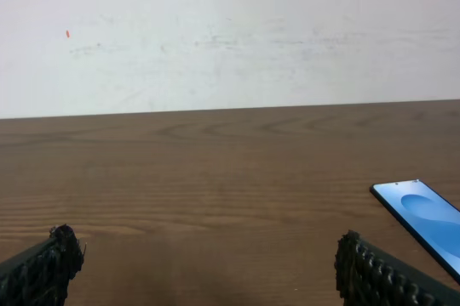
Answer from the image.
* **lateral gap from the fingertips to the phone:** 10 inches right
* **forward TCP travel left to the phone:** 6 inches
